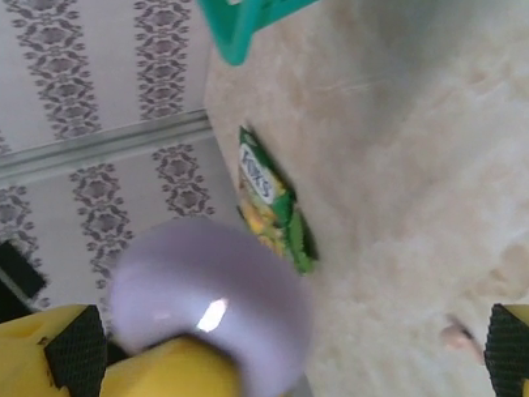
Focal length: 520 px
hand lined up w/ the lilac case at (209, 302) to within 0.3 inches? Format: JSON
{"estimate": false}

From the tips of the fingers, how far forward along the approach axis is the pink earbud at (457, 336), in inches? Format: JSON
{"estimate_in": 6.9}

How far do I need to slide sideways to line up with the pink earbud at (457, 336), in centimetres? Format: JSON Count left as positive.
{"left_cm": -10.7}

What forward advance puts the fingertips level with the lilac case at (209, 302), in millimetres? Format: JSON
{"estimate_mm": 10}

